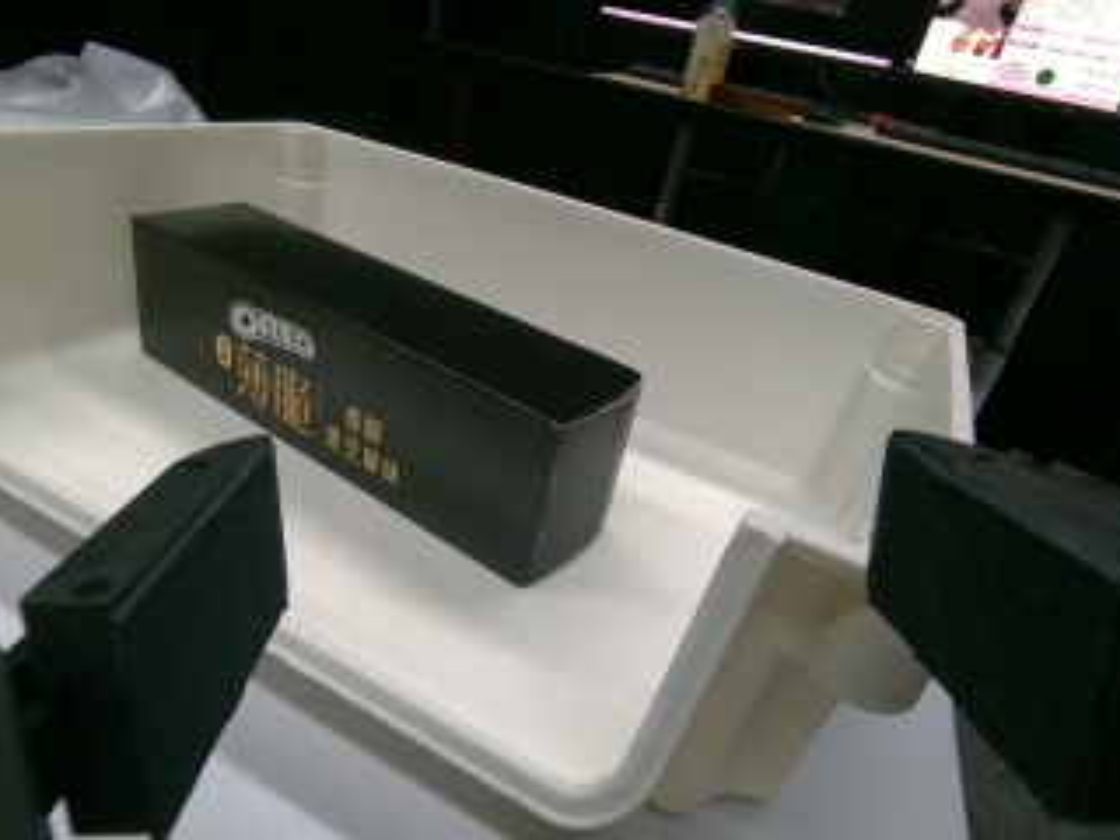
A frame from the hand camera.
Prompt: The white tray near 635,684 doesn't move. Which way, right or left, does the black box near 460,411 need to travel in the image to reach it?
Response: right

Prompt: To bring the white tray near 635,684 over to the black box near 460,411, does the robot need to move it down or up in the image?
Response: up

Prompt: Is the black box near 460,411 narrow enough to fit in a gripper that opens to 5 cm? Return a boolean.
Response: False

